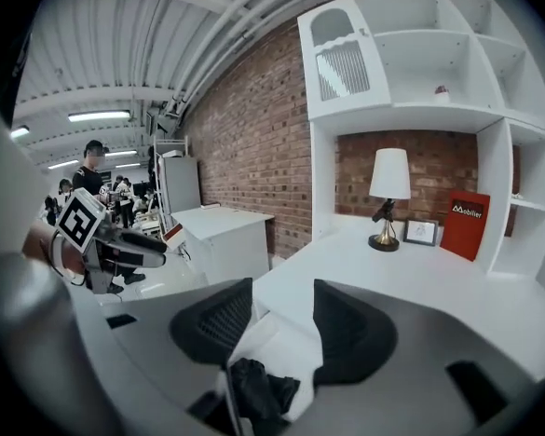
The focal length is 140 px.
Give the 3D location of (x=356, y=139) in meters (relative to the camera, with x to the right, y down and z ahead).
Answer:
(0.435, -0.412, 0.604)

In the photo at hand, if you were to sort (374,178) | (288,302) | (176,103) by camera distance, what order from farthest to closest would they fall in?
(176,103), (374,178), (288,302)

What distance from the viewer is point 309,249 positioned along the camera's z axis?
0.539 meters

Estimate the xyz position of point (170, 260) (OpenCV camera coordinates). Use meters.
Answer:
(-1.535, 0.642, 1.852)

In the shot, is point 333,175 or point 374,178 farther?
point 333,175

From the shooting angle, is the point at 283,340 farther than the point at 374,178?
No

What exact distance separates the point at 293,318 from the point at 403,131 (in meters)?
0.850

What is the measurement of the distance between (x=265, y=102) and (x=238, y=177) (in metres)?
0.748

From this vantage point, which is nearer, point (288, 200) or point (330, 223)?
point (330, 223)

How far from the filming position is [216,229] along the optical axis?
91.2 cm

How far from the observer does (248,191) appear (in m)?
1.342

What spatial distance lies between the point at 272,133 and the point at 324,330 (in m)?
1.158

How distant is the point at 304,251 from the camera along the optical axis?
53.0 centimetres

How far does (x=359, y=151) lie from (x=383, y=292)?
661 mm

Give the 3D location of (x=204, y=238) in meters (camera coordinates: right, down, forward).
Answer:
(-0.394, 0.118, 0.782)

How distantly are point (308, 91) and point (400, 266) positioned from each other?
0.711 metres

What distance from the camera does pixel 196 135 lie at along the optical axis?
205.4 cm

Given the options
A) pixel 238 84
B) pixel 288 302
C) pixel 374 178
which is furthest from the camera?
pixel 238 84

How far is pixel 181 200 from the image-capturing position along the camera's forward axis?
1.955 meters

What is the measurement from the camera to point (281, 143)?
948mm

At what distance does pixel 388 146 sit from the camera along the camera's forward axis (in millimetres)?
511

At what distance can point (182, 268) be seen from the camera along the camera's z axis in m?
1.669

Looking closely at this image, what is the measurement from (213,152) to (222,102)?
0.628 metres
